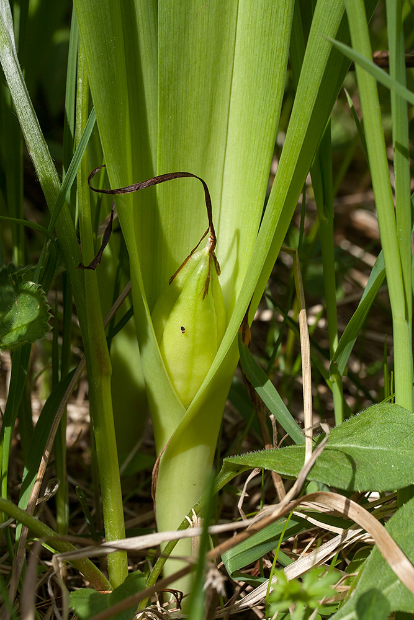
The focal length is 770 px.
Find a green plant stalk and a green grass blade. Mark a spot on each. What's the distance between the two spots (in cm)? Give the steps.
Green plant stalk: at (98, 359), depth ≈ 19.1 cm
Green grass blade: at (359, 316), depth ≈ 20.6 cm
Gap in the image plane ≈ 6.8 cm
Depth gap = 20.6 − 19.1 = 1.5 cm
Straight-line distance = √(gap in the image plane² + depth gap²) = √(6.8² + 1.5²) = 7.0 cm
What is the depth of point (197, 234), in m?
0.210
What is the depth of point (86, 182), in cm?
18.8
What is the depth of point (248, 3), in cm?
19.4
